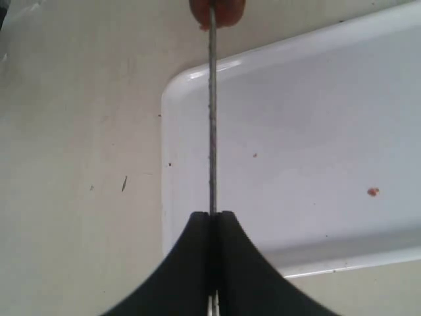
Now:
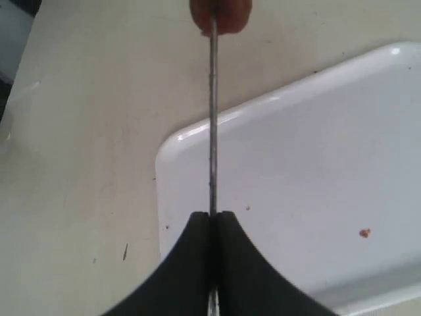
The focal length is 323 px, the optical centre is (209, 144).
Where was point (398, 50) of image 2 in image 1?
out of view
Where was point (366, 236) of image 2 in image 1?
[374, 194]
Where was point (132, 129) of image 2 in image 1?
[139, 63]
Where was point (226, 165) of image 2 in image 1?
[237, 110]
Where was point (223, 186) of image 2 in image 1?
[232, 131]
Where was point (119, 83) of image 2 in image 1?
[127, 12]
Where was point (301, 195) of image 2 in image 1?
[312, 148]
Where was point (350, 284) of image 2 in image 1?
[351, 237]
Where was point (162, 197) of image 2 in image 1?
[167, 135]
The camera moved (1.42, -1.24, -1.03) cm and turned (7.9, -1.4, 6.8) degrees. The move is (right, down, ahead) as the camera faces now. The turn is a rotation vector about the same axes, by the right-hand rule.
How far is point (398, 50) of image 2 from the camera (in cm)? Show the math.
In image 1: out of view, so can't triangulate
Estimated depth ≈ 28.4 cm
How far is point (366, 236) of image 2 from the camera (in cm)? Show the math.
In image 1: (374, 194)
Lens distortion: small
Corrected for the turn = (374, 194) rotated by (-7.9, 1.4, -6.8) degrees = (396, 220)
Parallax in x = 396 − 366 = 30 px
Pixels from centre = 396 − 209 = 187 px
Depth = (focal length × move right − pixels from centre × move ahead) ÷ parallax = (323 × 1.42 − 187 × (-1.03)) ÷ 30 = (458.66 − (-192.61)) ÷ 30 = 651.27 ÷ 30 = 21.7 cm
